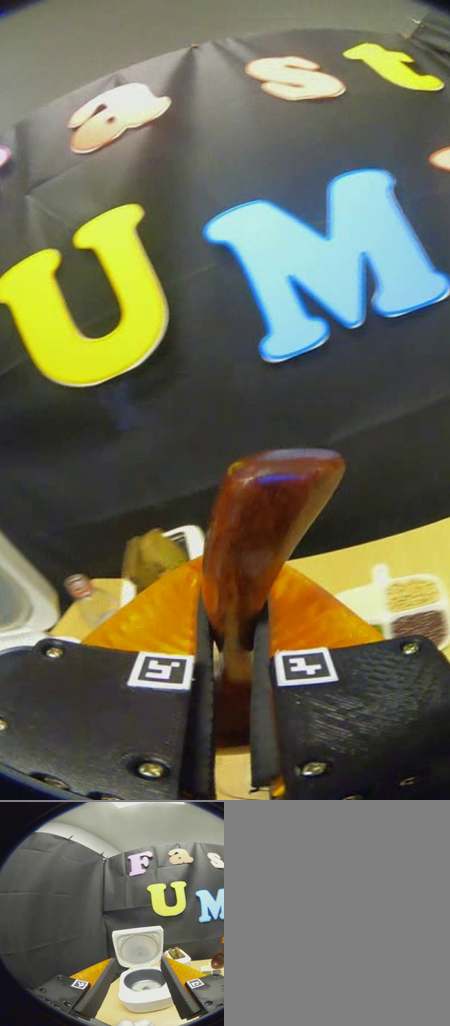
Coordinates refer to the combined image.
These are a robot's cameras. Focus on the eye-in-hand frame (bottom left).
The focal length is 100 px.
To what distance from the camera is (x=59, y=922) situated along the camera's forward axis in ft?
2.372

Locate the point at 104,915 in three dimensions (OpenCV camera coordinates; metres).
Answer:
(-0.090, 0.021, 1.110)

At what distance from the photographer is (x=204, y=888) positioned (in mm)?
548

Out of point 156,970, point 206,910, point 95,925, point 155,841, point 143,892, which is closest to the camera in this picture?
point 156,970

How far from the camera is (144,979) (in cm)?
44.7

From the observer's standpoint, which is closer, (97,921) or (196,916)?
(196,916)

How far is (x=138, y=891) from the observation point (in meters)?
0.911

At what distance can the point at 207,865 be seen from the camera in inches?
19.31

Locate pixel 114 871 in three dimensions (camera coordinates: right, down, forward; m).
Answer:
(0.006, -0.562, 1.076)

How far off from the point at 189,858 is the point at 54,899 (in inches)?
51.07

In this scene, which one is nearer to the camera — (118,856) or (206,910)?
(206,910)

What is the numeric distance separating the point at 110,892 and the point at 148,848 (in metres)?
0.743

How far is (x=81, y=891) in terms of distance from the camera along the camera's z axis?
934mm

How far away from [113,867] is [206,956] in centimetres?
149.8

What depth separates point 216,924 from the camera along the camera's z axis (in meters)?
0.479

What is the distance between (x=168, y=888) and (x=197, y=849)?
2.198 ft

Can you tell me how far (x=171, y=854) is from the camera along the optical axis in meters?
0.713

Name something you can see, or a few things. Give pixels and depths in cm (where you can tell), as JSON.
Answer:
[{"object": "toaster", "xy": [177, 955], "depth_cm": 50.9}, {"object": "wooden table", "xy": [112, 1007]}, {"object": "wooden spoon", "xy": [220, 958]}]
